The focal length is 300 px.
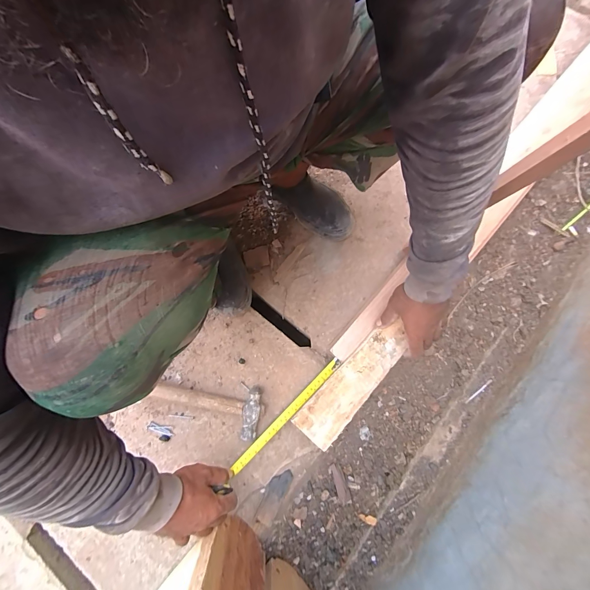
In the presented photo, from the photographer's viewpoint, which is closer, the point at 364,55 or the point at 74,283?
the point at 74,283

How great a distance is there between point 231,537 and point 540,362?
25.26 inches

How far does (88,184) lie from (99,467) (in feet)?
1.012

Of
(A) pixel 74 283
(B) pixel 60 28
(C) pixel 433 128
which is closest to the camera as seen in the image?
(B) pixel 60 28

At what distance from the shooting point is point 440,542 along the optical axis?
478 mm

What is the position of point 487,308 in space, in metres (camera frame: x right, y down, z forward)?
(0.428, 0.029, 0.674)

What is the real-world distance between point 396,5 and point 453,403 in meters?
0.654

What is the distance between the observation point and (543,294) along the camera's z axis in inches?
26.86

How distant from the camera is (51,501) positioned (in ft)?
0.973

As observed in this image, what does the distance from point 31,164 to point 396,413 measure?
0.667 meters

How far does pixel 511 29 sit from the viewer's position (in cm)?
21.7

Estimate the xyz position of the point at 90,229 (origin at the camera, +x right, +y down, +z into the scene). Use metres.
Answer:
(-0.159, -0.051, 0.237)

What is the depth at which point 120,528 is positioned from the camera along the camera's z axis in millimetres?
377

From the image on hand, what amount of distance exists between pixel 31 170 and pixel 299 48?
0.189 metres

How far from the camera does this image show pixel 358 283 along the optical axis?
2.224ft

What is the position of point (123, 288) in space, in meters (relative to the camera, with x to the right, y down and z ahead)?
(-0.143, -0.006, 0.255)

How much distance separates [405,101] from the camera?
0.936 ft

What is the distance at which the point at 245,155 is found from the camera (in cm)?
26.4

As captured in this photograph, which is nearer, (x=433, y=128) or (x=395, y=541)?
(x=433, y=128)

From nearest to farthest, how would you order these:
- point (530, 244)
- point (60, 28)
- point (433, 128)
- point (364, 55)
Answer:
point (60, 28) < point (433, 128) < point (364, 55) < point (530, 244)

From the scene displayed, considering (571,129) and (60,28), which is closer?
(60,28)

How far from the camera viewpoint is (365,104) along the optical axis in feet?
1.331

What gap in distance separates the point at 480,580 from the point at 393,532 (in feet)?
0.695
